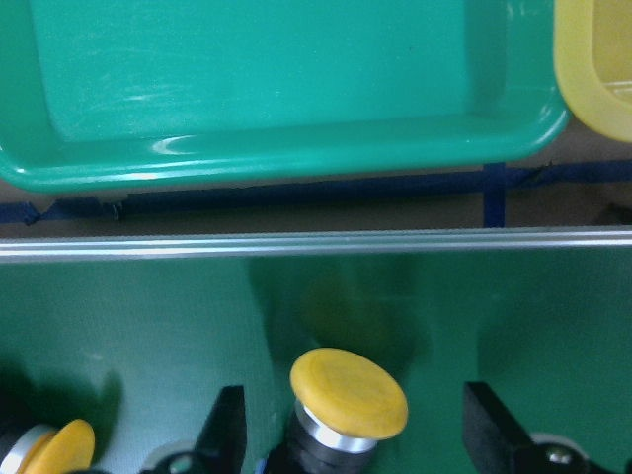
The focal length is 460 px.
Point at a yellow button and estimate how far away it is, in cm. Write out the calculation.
Pixel: (350, 392)
Edge pixels: (298, 359), (402, 429)
Size in pixels = sqrt((402 - 298)^2 + (429 - 359)^2) = 125 px
Physical size: about 4.1 cm
Depth = focal length * physical size / size in pixels = 460 * 4.1 / 125 = 15.1 cm
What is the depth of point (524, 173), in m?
0.212
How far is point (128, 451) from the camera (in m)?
0.174
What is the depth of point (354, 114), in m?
0.208
